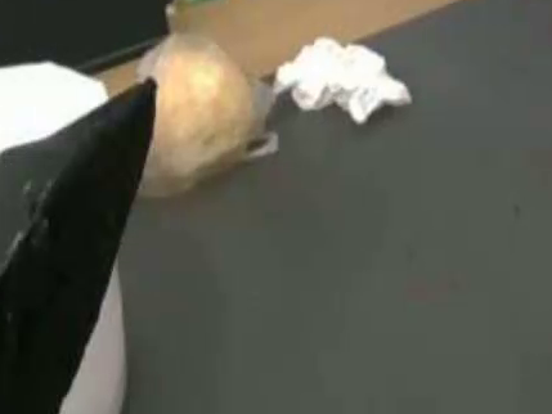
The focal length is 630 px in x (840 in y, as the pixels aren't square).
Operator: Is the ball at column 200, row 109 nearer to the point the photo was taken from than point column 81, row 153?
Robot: no
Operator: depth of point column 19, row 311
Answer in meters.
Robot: 0.087 m
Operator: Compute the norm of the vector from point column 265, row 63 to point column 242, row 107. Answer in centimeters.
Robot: 14.5 cm
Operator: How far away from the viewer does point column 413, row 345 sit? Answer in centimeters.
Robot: 26.4 cm
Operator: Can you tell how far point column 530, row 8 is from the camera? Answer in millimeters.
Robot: 512 mm
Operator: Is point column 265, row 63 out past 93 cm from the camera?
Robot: no
